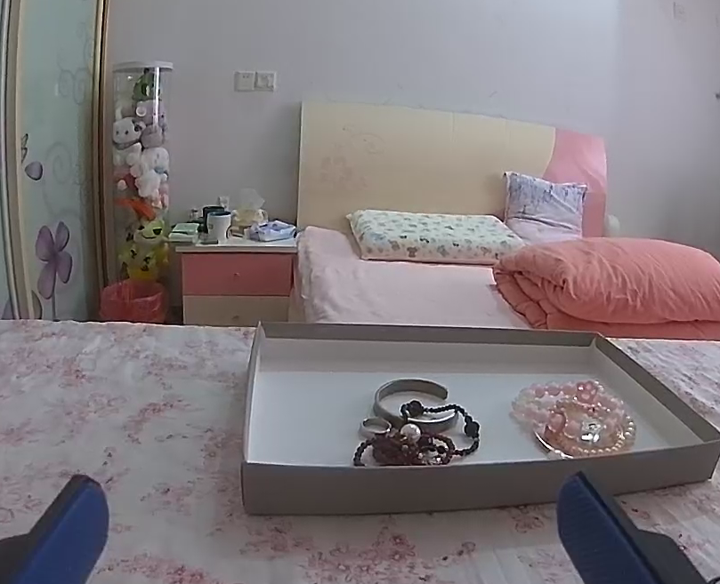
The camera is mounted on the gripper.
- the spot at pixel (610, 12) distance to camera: 2.30 metres.
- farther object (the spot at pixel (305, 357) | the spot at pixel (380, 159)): The spot at pixel (380, 159).
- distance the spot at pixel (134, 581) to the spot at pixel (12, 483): 0.12 metres.
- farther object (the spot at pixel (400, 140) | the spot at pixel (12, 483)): The spot at pixel (400, 140).
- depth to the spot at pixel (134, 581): 0.21 metres.
